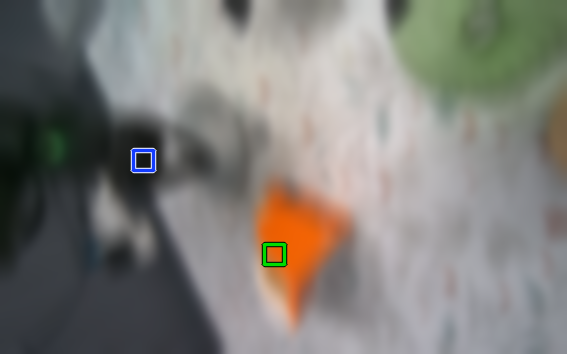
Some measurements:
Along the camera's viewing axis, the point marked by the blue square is 11.6 inches out.
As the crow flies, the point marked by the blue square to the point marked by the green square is 6.1 inches.
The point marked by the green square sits 10.6 inches from the camera.
